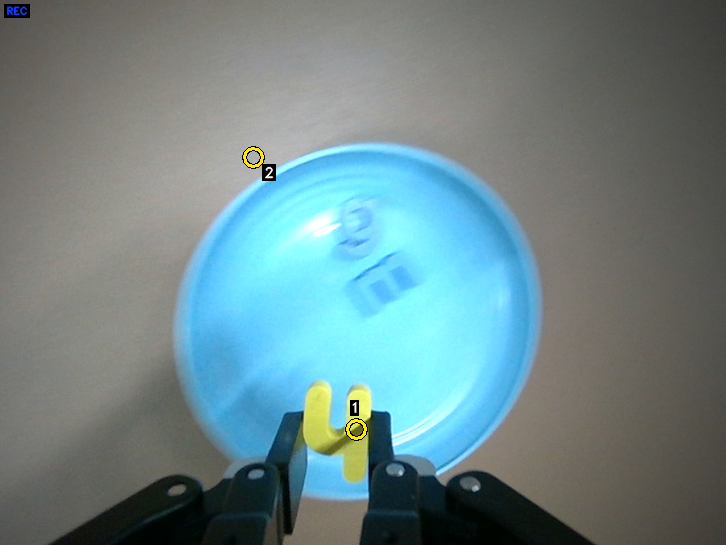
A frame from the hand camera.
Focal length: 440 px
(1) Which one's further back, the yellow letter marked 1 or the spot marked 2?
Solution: spot marked 2
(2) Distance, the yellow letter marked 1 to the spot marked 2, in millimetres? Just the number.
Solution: 153
